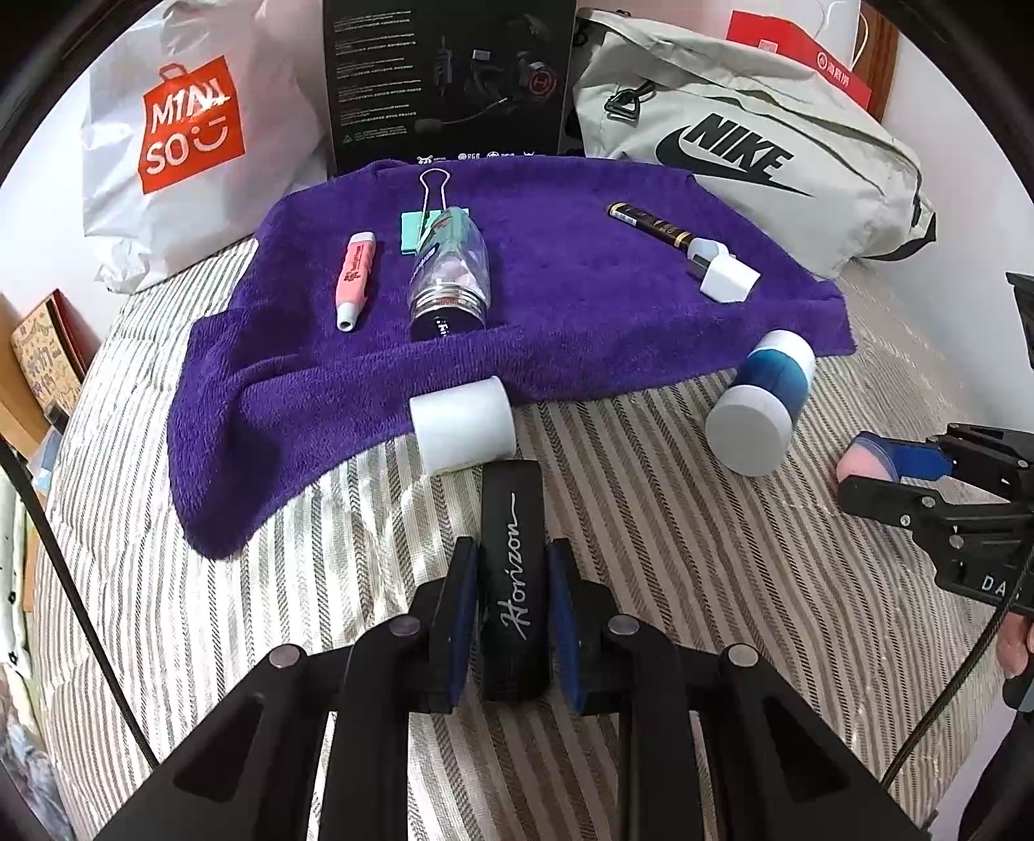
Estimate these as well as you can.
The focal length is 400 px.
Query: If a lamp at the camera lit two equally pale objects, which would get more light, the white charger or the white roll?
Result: The white roll.
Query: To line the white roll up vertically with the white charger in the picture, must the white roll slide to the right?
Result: Yes.
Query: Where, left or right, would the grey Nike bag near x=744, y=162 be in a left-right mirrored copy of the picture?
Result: Left.
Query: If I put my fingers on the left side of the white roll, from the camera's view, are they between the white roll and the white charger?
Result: No.
